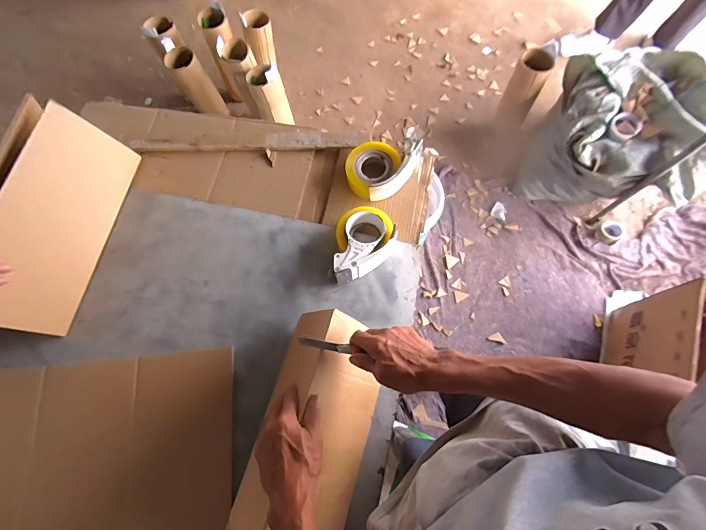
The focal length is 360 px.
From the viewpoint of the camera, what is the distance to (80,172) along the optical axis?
751 millimetres

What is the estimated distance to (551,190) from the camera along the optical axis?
1.598 m

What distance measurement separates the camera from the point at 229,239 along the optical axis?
77.0cm

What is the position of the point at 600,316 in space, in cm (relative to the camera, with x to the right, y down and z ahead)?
(98.0, 20.3, 141.1)

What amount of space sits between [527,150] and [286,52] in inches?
57.29

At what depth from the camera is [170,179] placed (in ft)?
2.741

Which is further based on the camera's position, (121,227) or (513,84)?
(513,84)

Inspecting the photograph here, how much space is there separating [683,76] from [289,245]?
167.3 centimetres

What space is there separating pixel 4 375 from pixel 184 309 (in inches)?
14.57

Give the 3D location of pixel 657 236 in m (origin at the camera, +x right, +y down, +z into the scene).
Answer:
(1.315, -0.124, 1.541)

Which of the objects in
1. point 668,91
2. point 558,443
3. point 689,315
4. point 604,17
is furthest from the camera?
point 604,17

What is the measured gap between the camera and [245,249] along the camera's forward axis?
0.762 metres

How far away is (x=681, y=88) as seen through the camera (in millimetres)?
1366

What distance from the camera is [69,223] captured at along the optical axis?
746 millimetres

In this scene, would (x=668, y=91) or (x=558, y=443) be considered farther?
(x=668, y=91)

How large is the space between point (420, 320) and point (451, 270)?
251 mm

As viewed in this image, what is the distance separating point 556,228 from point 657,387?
4.495 feet

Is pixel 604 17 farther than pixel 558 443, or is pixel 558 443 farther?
pixel 604 17

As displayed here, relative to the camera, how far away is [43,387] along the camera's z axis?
71.3 centimetres

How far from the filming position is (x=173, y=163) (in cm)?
85.2

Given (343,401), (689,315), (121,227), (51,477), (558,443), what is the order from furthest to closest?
1. (689,315)
2. (121,227)
3. (51,477)
4. (343,401)
5. (558,443)

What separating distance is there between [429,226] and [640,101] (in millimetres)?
898

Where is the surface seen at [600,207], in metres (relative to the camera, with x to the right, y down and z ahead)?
(1.108, -0.258, 1.599)
